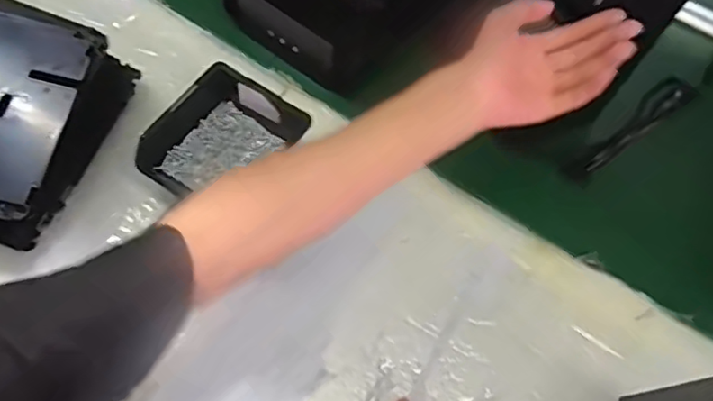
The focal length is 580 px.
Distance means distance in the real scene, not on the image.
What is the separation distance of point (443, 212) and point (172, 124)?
278mm

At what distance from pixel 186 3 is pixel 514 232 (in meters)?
0.969

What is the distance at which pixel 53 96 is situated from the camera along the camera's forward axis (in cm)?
50.2

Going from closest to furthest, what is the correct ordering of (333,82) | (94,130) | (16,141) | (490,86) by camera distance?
(490,86) → (16,141) → (94,130) → (333,82)

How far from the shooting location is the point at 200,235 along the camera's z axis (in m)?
0.375

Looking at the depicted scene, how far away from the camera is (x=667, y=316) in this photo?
1.845 ft

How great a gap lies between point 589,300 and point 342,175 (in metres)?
0.302

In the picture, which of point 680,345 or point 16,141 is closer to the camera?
point 16,141

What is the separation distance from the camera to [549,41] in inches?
19.01

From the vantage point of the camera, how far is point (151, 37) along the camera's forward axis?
0.654m

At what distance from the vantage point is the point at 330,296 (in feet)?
1.748

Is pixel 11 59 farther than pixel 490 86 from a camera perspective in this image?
Yes

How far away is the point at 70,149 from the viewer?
0.501 metres

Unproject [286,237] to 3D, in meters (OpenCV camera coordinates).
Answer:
(-0.048, 0.025, 0.394)

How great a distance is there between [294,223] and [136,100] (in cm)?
32.1

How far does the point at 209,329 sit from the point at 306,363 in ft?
0.299

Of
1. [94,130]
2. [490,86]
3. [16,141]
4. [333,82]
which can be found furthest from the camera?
[333,82]

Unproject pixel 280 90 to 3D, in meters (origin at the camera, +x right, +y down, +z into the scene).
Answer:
(-0.084, -0.120, 0.628)

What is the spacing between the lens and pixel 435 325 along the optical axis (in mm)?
540

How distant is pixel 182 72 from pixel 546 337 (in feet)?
1.507

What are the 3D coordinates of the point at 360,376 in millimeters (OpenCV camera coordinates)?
(3, 155, 510)

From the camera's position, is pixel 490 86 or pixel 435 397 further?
pixel 435 397

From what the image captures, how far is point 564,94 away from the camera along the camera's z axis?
0.474m
